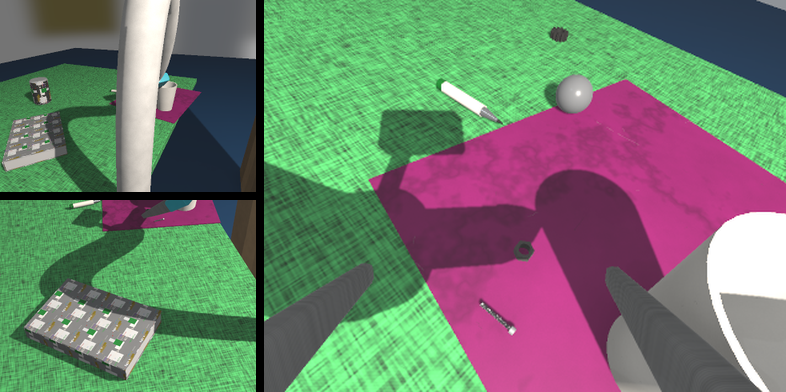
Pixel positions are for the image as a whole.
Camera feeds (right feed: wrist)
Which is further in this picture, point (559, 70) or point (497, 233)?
point (559, 70)

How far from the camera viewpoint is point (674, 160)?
288 mm

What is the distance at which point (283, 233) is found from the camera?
0.563ft

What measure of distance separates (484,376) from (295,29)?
46.2cm

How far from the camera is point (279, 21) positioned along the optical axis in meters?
0.330

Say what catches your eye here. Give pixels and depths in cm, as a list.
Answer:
- bolt (498, 318): 16.1 cm
- marker (466, 100): 27.4 cm
- gear (558, 34): 41.3 cm
- ball (574, 94): 27.7 cm
- nut (525, 246): 19.4 cm
- cup (756, 311): 14.1 cm

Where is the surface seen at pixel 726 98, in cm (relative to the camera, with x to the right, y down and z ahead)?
(27.9, -13.7, 39.5)

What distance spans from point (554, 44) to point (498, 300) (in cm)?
38.9

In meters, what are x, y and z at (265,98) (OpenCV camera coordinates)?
(-0.260, -0.098, 0.244)

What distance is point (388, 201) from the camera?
19.9 centimetres

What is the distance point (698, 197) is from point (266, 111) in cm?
41.8

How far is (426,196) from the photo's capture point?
0.208 metres

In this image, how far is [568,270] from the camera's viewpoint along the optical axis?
0.193 metres

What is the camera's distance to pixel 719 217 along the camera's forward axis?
251 mm

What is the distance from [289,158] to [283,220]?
6.3 centimetres

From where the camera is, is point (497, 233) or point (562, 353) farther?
point (497, 233)

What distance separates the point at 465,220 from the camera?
20.2 cm
